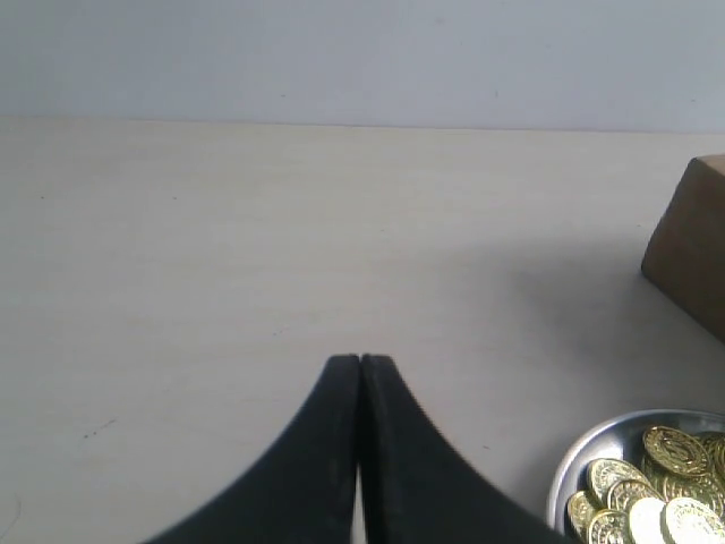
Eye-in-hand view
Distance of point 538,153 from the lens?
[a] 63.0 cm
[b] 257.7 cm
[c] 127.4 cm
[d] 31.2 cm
a
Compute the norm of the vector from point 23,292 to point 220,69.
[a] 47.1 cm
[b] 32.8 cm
b
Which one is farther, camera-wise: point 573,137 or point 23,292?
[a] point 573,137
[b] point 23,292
a
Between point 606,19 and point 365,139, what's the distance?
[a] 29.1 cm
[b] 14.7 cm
a
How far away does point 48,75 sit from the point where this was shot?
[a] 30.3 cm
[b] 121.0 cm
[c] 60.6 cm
c
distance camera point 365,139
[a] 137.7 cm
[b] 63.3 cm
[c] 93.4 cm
b
